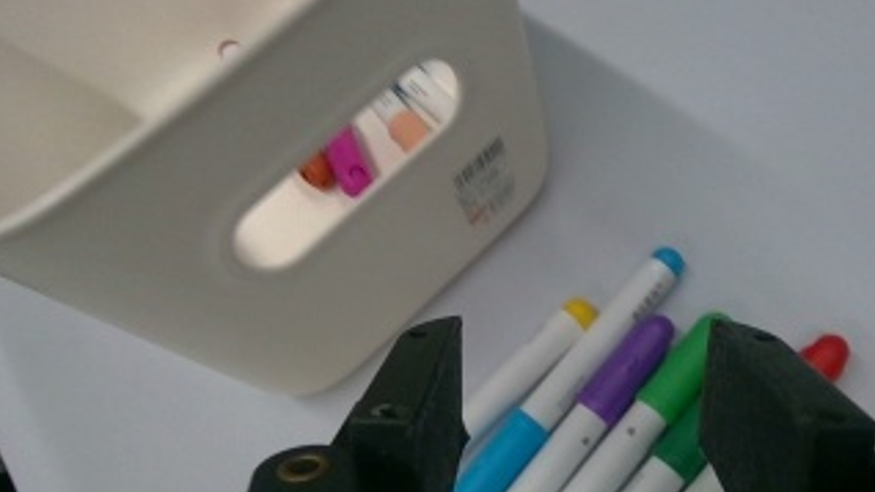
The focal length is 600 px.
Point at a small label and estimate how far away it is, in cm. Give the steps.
Location: (482, 182)
Edge pixels: (463, 207), (508, 163)
Size in the image = sqrt((508 - 463)**2 + (207 - 163)**2) = 63 px
Actual size ~ 2.5 cm
Distance from the camera = focal length * actual size / size in the image = 600 * 2.5 / 63 = 23.8 cm
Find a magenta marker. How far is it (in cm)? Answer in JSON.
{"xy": [345, 155], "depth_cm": 28.5}
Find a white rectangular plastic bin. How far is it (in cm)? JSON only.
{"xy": [122, 215], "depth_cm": 13.7}
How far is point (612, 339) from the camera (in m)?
0.235
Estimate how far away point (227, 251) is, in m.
0.165
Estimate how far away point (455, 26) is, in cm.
17.0
